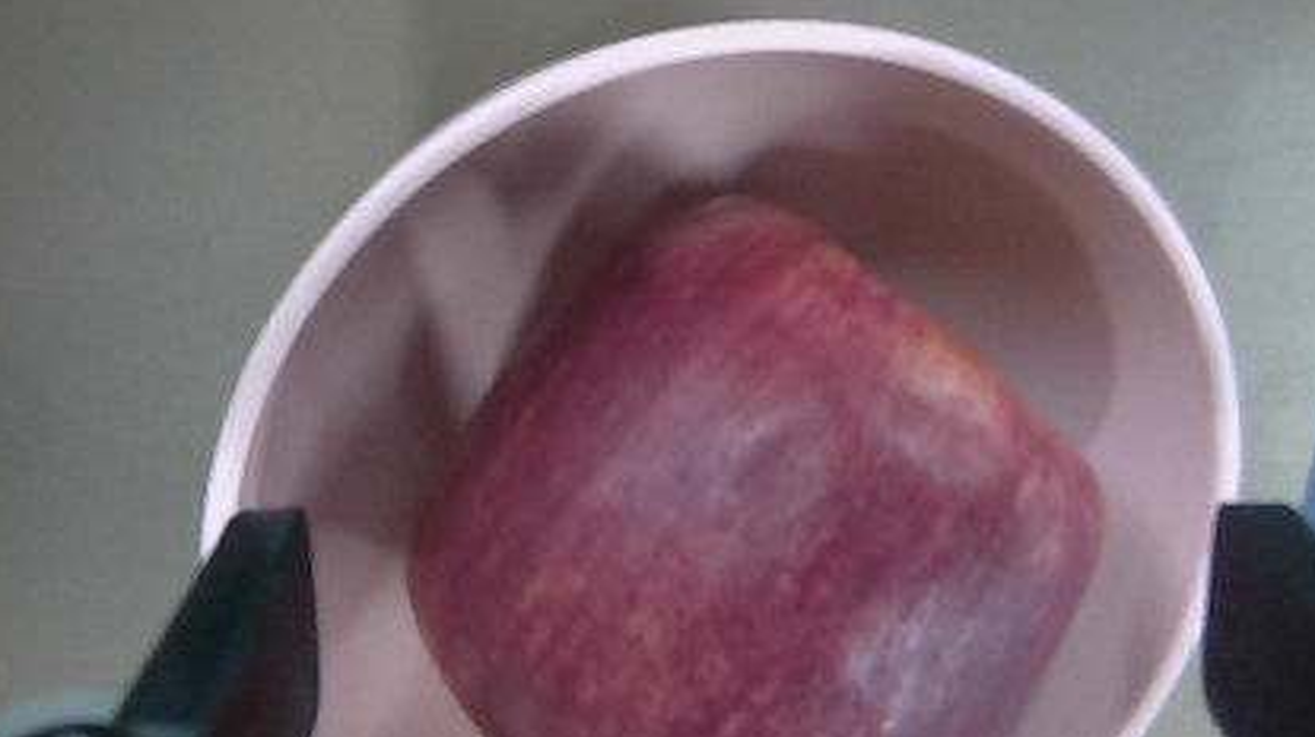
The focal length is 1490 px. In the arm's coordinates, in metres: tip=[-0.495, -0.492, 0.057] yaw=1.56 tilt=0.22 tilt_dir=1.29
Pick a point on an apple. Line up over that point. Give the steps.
Apple: at (754, 554)
Going straight down, the gripper lands at: (750, 543)
Offset right in the picture: about 0.000 m
Offset up in the picture: about -0.002 m
Picture right, in the arm's axes = (cos(yaw), sin(yaw)) = (cos(1.56), sin(1.56)) = (0.011, 1.000)
Picture up, in the arm's axes = (-sin(yaw), cos(yaw)) = (-1.000, 0.011)
Move = offset right * picture right + offset up * picture up = 0.000 * (0.011, 1.000) + (-0.002) * (-1.000, 0.011) = (0.002, 0.000) m
New position = tip + move = (-0.495, -0.492) + (0.002, 0.000) = (-0.493, -0.492) m
Length of the move = sqrt(0.002^2 + 0.000^2) = 0.002 m
Lined up already (within 0.02 m)? 0.002 < 0.02, so yes
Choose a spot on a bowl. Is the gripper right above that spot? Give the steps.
Bowl: at (935, 163)
Going straight down, the gripper lands at: (750, 543)
Offset right in the picture: about 0.033 m
Offset up in the picture: about 0.031 m
Picture right, in the arm's axes = (cos(yaw), sin(yaw)) = (cos(1.56), sin(1.56)) = (0.011, 1.000)
Picture up, in the arm's axes = (-sin(yaw), cos(yaw)) = (-1.000, 0.011)
Move = offset right * picture right + offset up * picture up = 0.033 * (0.011, 1.000) + 0.031 * (-1.000, 0.011) = (-0.031, 0.033) m
New position = tip + move = (-0.495, -0.492) + (-0.031, 0.033) = (-0.526, -0.459) m
Length of the move = sqrt((-0.031)^2 + 0.033^2) = 0.045 m
Lined up (within 0.02 m)? 0.045 >= 0.02, so no
